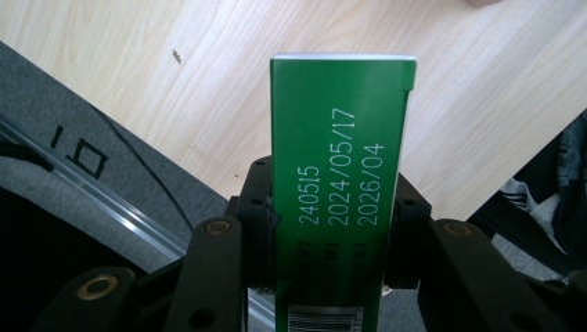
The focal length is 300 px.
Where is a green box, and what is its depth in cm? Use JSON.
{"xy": [339, 93], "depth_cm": 6.7}
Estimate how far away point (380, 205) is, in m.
0.076
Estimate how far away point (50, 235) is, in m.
0.922
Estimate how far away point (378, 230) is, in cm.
7.8
